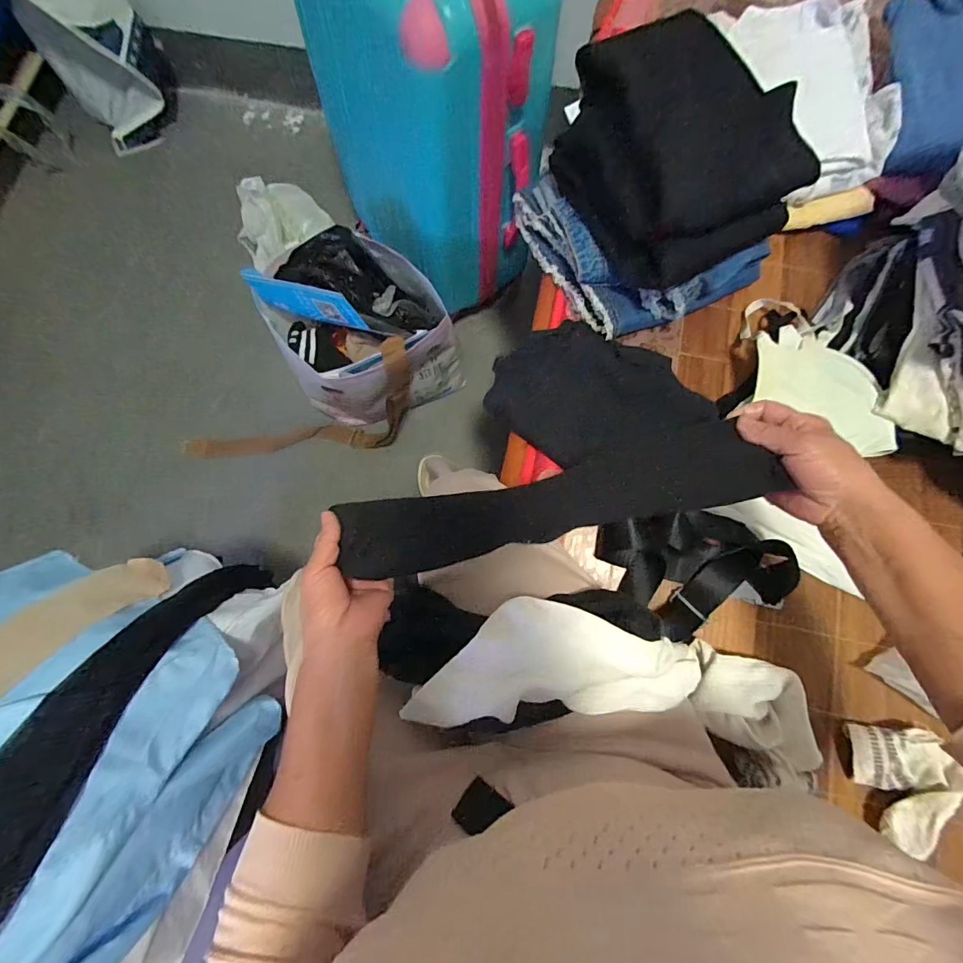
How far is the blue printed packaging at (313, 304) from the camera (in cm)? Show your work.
Opposite edges: (241, 272), (370, 330)
Actual size ~ 23.9 cm
Apparent size = sqrt((370 - 241)**2 + (330 - 272)**2) = 141 px
Focal length ~ 450 px
Depth = focal length * actual size / apparent size = 450 * 23.9 / 141 = 76.3 cm
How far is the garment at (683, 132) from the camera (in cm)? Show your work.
Opposite edges: (569, 205), (796, 83)
Actual size ~ 29.0 cm
Apparent size = sqrt((796 - 569)**2 + (205 - 83)**2) = 258 px
Depth = focal length * actual size / apparent size = 450 * 29.0 / 258 = 50.6 cm
